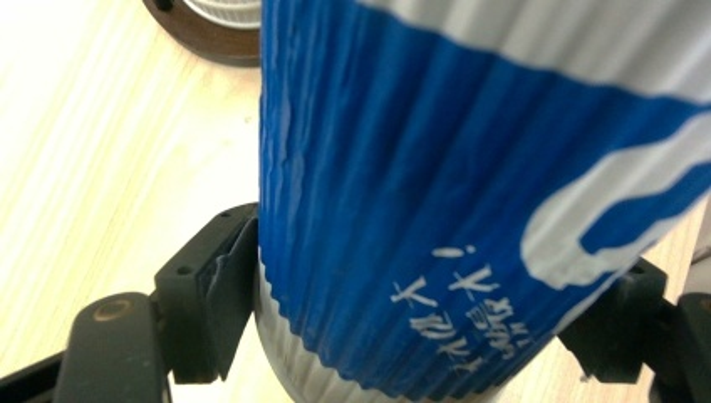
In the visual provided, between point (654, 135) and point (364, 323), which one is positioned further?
point (364, 323)

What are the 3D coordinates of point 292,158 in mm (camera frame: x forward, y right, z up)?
(50, -9, 6)

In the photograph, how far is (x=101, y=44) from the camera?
0.581 ft

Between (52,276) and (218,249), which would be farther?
(52,276)

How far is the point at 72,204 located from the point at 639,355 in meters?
0.216

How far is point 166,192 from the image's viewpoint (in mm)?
175

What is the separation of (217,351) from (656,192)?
0.074 metres

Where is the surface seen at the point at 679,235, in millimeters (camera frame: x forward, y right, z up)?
(183, 164, -17)

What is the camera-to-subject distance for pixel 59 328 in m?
0.169

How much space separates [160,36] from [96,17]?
0.032 meters

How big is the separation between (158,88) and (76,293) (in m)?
0.105

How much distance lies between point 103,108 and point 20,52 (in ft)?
0.155

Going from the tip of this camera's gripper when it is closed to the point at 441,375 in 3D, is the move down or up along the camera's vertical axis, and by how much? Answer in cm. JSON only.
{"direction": "down", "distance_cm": 2.2}

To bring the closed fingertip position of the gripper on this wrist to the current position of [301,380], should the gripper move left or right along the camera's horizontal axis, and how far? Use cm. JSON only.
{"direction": "left", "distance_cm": 2.1}

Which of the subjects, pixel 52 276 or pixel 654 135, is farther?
pixel 52 276

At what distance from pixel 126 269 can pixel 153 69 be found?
9.8 centimetres

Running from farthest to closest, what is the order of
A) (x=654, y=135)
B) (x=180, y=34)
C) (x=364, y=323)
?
1. (x=180, y=34)
2. (x=364, y=323)
3. (x=654, y=135)

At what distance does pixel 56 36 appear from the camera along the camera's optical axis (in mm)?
176

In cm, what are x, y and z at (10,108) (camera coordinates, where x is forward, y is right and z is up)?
(17.3, -16.6, 4.5)

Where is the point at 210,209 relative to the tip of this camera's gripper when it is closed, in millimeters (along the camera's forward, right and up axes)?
(62, -80, 4)

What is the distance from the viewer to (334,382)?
68mm

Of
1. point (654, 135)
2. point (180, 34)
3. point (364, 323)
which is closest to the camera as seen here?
point (654, 135)

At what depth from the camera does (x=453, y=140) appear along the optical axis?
0.125 feet

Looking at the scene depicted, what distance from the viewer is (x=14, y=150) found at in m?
0.173

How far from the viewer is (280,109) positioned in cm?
4.8

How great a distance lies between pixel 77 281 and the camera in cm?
17.1

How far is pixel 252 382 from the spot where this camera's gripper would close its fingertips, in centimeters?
11.4
